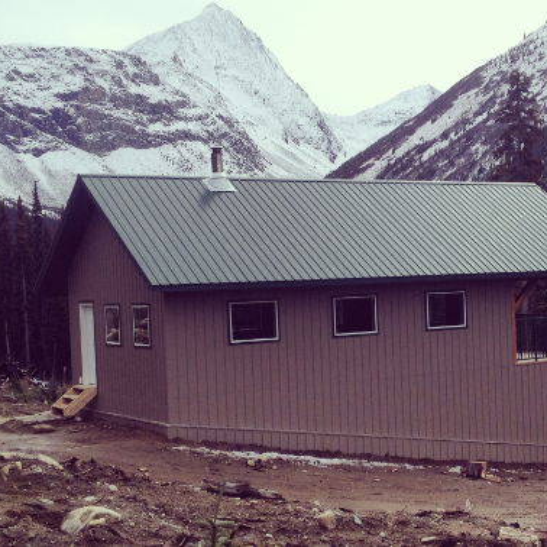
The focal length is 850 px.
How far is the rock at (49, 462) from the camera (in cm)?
1153.9
